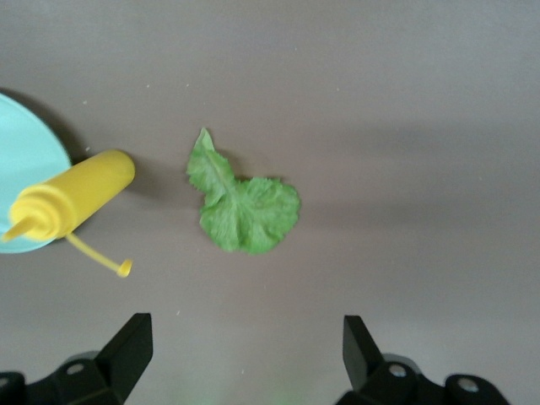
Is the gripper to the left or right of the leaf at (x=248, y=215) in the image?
right

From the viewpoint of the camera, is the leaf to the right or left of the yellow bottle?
right

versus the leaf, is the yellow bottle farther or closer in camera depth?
closer

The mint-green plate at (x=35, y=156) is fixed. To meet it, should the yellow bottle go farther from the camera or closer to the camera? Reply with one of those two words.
farther

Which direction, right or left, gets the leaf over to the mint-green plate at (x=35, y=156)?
left

